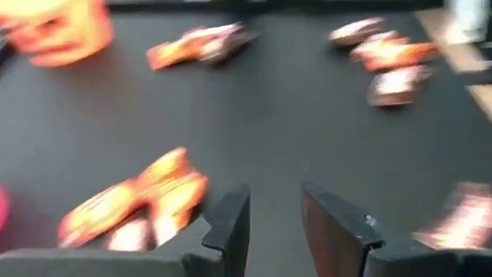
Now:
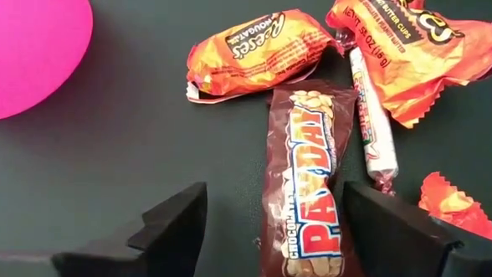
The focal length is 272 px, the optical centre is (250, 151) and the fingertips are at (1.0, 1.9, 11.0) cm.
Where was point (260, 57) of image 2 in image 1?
[103, 214]
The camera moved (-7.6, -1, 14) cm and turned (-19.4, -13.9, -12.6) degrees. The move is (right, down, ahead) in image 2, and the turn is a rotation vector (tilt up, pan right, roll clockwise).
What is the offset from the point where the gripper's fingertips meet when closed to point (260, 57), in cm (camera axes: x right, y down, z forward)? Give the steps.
Match in image 1: (103, 214)
Lens distortion: small
Corrected for the turn = (103, 214) rotated by (19.4, 13.9, 12.6) degrees = (181, 96)
Disparity in x = 181 - 260 = -79 px
Pixels from centre = 181 - 250 = -69 px
Depth = (focal length * move right - pixels from centre * move ahead) / disparity = (272 * (-7.6) - (-69) * 14) / (-79) = (-2067.2 - (-966)) / (-79) = -1101.2 / (-79) = 13.9 cm
Right of the camera = (x - centre x) * depth / focal length = (260 - 250) * 13.9 / 272 = 0.5 cm
Down from the camera = (y - centre y) * depth / focal length = (57 - 151) * 13.9 / 272 = -4.8 cm
From the fingertips = (right, down, depth) - fingertips = (0.5, -4.8, 13.9) - (1.0, 1.9, 11.0) = (-0.5, -6.7, 2.9) cm
Would closing now pinch that exact spot? no
